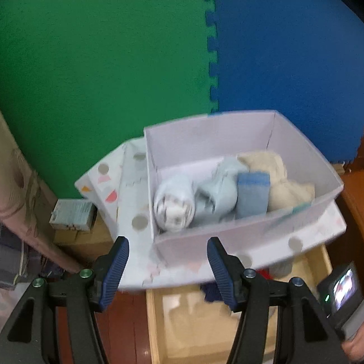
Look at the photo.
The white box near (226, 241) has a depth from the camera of 203 mm.
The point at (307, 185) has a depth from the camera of 257 mm.
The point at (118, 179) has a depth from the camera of 442 mm.
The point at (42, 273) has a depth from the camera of 523 mm.
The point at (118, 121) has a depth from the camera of 465 mm.
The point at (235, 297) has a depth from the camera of 63 mm.
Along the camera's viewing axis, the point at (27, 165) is 389 mm out.
